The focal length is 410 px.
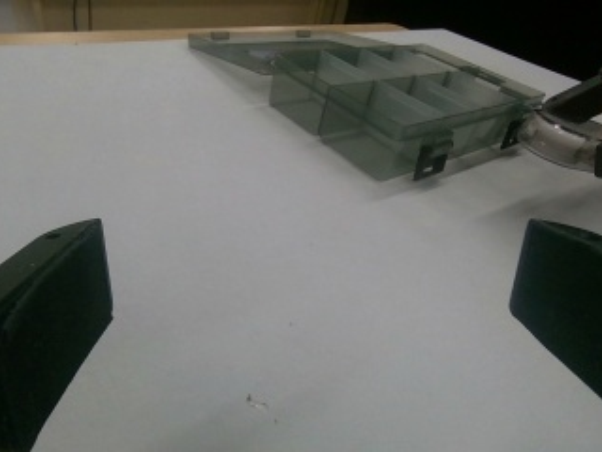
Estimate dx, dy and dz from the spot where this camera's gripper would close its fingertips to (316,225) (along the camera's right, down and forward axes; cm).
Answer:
(0.8, -0.3, 11.3)

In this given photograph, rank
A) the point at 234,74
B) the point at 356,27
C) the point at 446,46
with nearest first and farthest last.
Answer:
the point at 234,74 < the point at 446,46 < the point at 356,27

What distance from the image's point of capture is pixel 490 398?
0.165 metres

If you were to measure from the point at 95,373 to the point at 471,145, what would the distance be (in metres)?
0.298

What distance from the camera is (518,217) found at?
27.7 centimetres

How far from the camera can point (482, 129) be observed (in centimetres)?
31.5

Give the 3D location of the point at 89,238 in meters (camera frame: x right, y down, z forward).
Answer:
(-0.042, 0.002, 0.078)

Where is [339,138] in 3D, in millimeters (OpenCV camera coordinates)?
(26, -61, 286)

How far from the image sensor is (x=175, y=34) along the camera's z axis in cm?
49.6

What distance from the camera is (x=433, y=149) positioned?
0.271m

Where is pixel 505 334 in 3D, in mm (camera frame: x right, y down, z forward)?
(93, 49, 194)

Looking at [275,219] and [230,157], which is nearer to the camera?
[275,219]

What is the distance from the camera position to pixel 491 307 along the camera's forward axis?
0.672 feet

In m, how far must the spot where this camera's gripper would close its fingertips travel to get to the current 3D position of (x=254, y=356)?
0.067

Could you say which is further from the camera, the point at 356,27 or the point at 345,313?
the point at 356,27

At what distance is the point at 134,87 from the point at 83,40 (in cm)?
16.5

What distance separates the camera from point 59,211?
19.1 centimetres

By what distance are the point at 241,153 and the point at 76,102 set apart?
0.126 meters

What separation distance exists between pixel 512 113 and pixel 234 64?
0.805ft

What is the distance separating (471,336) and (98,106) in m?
0.273

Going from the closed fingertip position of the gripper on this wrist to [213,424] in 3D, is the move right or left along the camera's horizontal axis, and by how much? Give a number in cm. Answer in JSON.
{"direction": "left", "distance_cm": 2.9}

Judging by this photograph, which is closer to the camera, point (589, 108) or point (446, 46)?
point (589, 108)

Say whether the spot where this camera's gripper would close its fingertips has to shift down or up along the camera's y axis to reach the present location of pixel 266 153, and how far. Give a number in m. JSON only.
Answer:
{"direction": "up", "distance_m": 0.051}

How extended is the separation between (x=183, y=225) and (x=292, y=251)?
0.057 m

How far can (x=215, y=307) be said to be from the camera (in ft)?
0.552

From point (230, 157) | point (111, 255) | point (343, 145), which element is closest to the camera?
point (111, 255)

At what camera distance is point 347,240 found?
0.221 m
